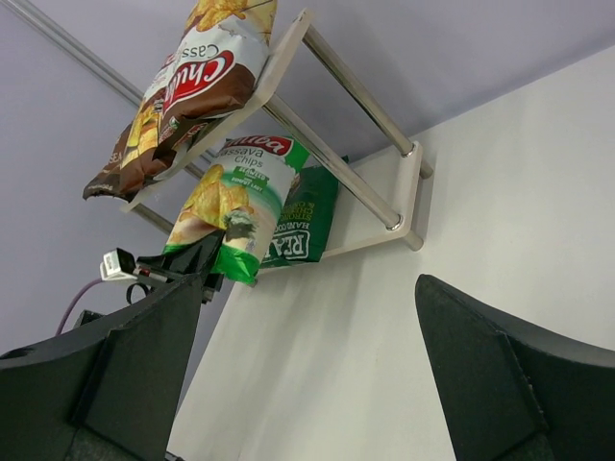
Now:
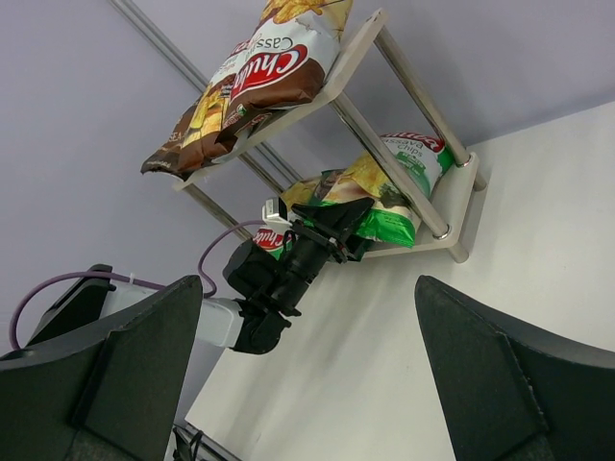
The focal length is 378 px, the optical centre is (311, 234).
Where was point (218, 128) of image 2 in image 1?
[155, 143]
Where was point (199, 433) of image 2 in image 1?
[179, 458]
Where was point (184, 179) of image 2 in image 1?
[129, 200]
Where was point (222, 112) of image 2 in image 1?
[157, 127]
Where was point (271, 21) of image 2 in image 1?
[194, 29]
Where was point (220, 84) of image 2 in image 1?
[153, 98]
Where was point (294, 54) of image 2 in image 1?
[220, 60]
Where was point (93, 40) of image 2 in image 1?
[15, 65]
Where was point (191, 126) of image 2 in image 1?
[128, 144]
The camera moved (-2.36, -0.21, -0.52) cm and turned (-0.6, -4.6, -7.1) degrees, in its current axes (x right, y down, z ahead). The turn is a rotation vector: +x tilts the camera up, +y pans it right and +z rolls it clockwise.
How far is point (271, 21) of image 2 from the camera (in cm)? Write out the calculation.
Same point in image 1: (194, 29)
Lens distortion: small
With the camera's turn undone = (194, 29) rotated by (0.6, 4.6, 7.1) degrees = (252, 17)
Disparity in x = 252 - 271 = -19 px
Pixels from centre = 252 - 311 = -59 px
Depth = (focal length · move right - pixels from centre · move ahead) / disparity = (378 · (-2.36) - (-59) · (-0.52)) / (-19) = (-892.08 - 30.68) / (-19) = -922.76 / (-19) = 48.6 cm
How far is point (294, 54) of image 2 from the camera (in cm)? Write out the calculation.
Same point in image 1: (220, 60)
Lens distortion: small
With the camera's turn undone = (220, 60) rotated by (0.6, 4.6, 7.1) degrees = (273, 50)
Disparity in x = 273 - 294 = -21 px
Pixels from centre = 273 - 311 = -38 px
Depth = (focal length · move right - pixels from centre · move ahead) / disparity = (378 · (-2.36) - (-38) · (-0.52)) / (-21) = (-892.08 - 19.76) / (-21) = -911.84 / (-21) = 43.4 cm
